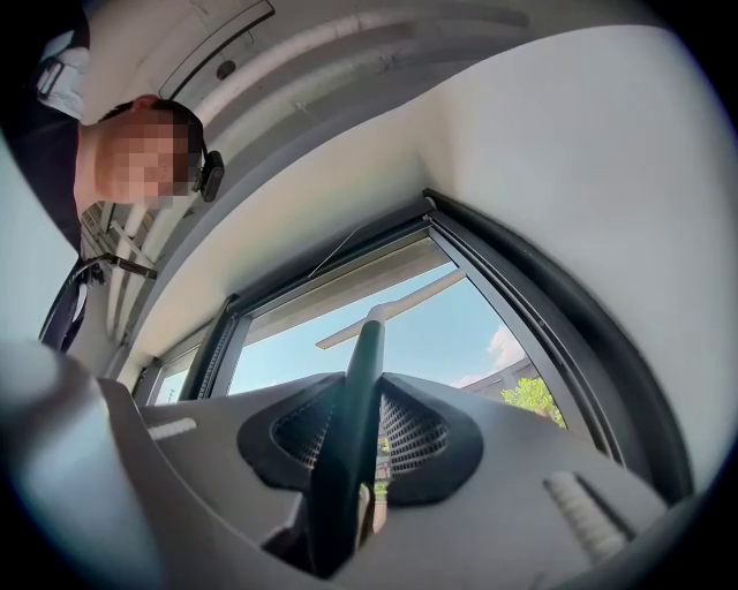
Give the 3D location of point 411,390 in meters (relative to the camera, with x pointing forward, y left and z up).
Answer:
(0.079, -0.021, -0.048)

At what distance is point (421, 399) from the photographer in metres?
0.071

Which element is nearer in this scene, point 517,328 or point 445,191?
point 517,328

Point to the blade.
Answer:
(392, 308)

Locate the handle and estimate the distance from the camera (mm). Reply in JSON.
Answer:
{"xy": [354, 399], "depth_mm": 93}

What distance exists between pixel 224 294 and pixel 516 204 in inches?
38.20

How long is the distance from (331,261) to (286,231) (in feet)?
0.664

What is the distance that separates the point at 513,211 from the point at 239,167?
0.845 meters

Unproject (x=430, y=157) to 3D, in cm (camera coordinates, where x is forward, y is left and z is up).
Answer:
(35.8, -15.6, 33.8)

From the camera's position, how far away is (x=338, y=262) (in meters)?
0.485

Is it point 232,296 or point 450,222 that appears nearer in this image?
point 450,222

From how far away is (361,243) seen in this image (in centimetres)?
48.2

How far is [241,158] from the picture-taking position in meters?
0.471

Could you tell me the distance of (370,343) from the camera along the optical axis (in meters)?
0.127

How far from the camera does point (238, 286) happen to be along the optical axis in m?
0.633

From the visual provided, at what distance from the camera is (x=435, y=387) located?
79mm

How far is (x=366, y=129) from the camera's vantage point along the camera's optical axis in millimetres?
368

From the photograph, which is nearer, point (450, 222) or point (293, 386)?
point (293, 386)

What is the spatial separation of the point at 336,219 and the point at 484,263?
0.440 m
